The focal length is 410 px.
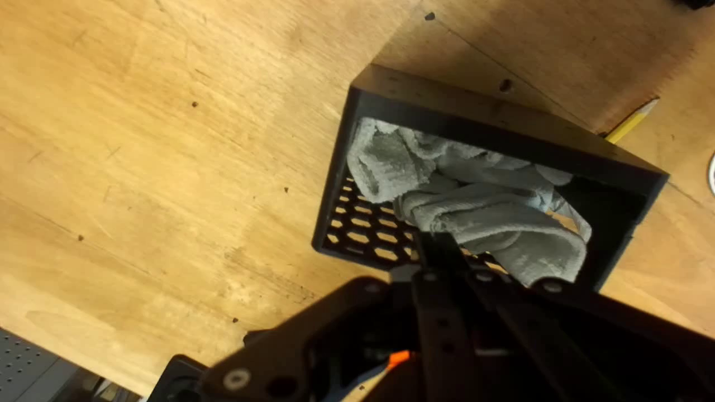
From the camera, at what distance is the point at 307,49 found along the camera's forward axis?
285 mm

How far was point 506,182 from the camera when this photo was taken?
225mm

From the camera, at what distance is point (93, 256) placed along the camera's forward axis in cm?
36.9

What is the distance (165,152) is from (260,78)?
10.0 centimetres

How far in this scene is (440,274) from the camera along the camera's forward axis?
0.412ft

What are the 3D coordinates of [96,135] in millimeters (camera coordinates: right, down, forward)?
(-207, -54, 323)

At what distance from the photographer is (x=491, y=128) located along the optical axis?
167mm

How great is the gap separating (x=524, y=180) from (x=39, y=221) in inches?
15.58

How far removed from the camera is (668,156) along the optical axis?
29.0cm

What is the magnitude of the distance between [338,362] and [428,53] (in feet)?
0.742

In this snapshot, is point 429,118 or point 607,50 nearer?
point 429,118

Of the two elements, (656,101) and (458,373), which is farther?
(656,101)

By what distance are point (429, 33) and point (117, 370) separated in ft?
1.429

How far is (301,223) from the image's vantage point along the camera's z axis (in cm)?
33.7

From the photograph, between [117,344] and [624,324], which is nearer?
[624,324]

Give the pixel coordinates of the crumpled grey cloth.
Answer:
[491,207]

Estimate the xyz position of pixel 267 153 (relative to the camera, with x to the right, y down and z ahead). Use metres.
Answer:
(-0.071, -0.039, 0.317)

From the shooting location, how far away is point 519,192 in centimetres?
22.4
